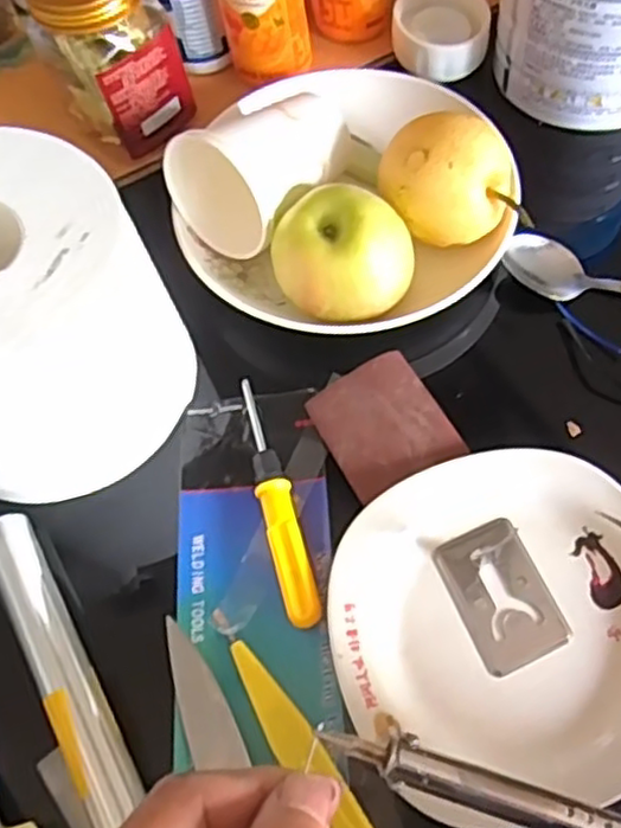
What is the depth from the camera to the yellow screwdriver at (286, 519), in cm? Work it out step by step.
Edges: (245, 379), (310, 629)
Actual size across the view ≈ 13.2 cm
Size in the image = √((310 - 245)² + (629 - 379)²) = 258 px
Focal length ≈ 760 px
Distance from the camera = focal length · actual size / size in the image = 760 · 13.2 / 258 = 38.9 cm
